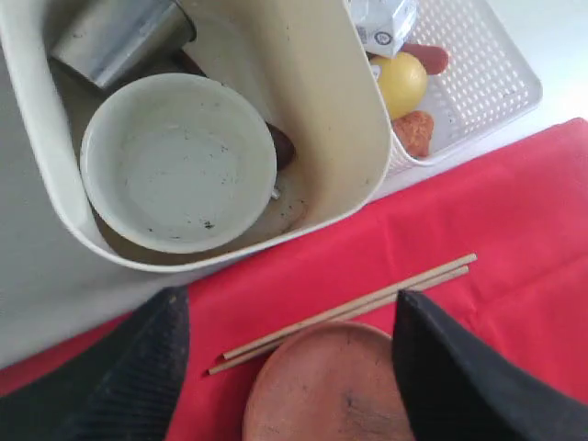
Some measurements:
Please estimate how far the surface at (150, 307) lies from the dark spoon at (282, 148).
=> 11.0 in
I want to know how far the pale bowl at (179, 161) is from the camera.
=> 14.0 in
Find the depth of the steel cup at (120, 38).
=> 12.2 in
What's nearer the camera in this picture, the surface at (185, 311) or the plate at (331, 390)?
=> the surface at (185, 311)
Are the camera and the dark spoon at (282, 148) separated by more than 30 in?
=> no
